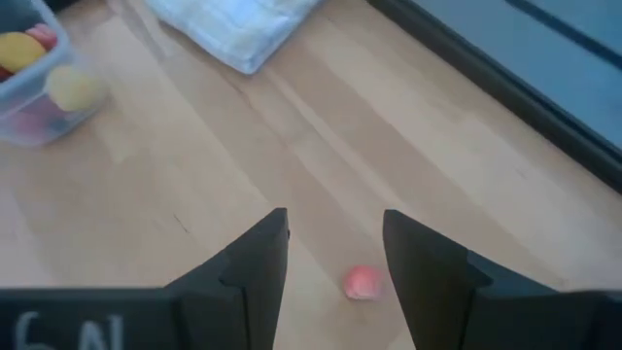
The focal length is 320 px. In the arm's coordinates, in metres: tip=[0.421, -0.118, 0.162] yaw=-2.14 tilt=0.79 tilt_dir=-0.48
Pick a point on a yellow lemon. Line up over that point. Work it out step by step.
Yellow lemon: pixel (76, 90)
Going straight down, the gripper lands at: (345, 279)
Error right in the picture ≈ -0.248 m
Error up in the picture ≈ 0.168 m
Picture right, in the arm's axes = (cos(yaw), sin(yaw)) = (cos(-2.14), sin(-2.14)) = (-0.539, -0.842)
Picture up, in the arm's axes = (-sin(yaw), cos(yaw)) = (0.842, -0.539)
Move = error right * picture right + error up * picture up = -0.248 * (-0.539, -0.842) + 0.168 * (0.842, -0.539) = (0.275, 0.118) m
Goal = tip + move = (0.421, -0.118) + (0.275, 0.118) = (0.696, 0.000) m
Distance to move = sqrt(0.275^2 + 0.118^2) = 0.299 m
Lined up to begin with (within 0.02 m)? 0.299 >= 0.02, so no
